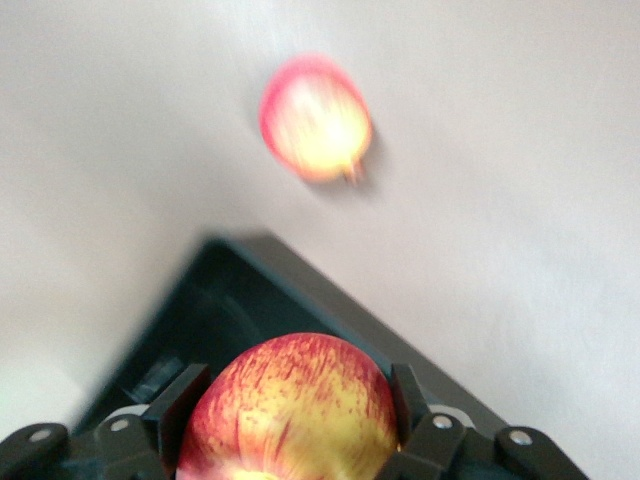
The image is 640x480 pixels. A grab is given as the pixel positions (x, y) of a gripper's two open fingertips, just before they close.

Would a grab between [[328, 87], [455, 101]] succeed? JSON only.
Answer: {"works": false, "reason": "finger_hits_object"}

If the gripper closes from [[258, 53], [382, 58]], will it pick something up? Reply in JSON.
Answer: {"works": false, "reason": "slips"}

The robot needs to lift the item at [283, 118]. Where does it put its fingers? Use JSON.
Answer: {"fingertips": [[277, 175], [358, 73]]}

